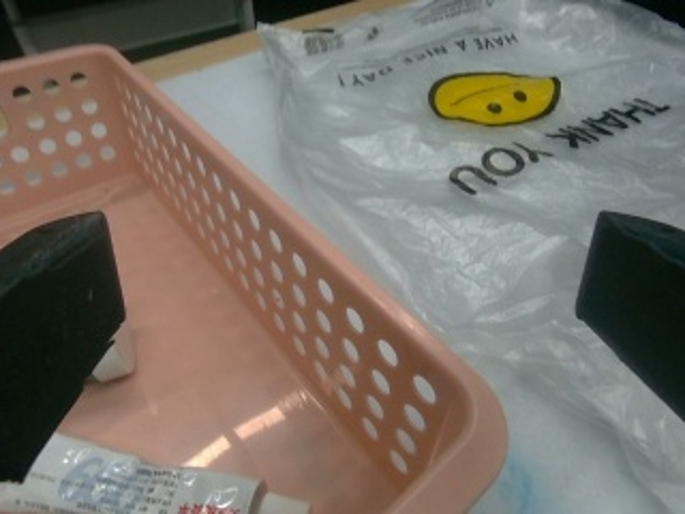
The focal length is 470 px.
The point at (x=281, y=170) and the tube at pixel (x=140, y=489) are 215 mm apart.
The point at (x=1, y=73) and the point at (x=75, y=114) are 40 mm apart.
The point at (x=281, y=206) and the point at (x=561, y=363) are 149 mm apart.
